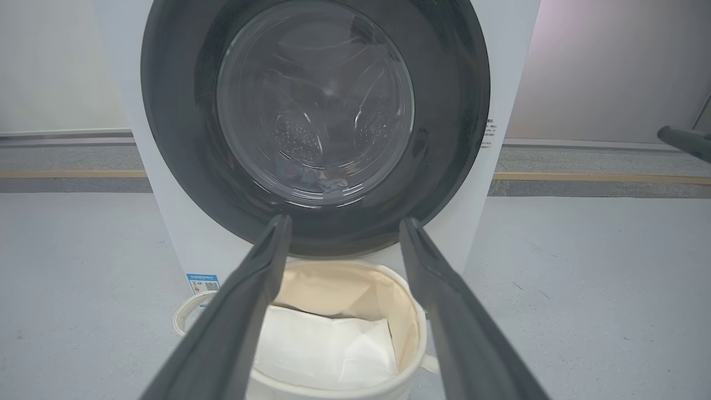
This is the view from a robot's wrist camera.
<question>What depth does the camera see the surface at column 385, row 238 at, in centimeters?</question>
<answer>47.7 cm or so.</answer>
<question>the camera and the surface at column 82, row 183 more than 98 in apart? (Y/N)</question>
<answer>N</answer>
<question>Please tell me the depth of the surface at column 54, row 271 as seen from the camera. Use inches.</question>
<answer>It's 32.3 in away.</answer>
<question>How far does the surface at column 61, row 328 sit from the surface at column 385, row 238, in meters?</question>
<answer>I get 0.842 m.</answer>
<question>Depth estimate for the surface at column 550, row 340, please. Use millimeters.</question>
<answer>Roughly 609 mm from the viewpoint.</answer>
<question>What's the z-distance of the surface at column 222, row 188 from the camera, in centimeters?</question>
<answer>Close to 44.8 cm.</answer>
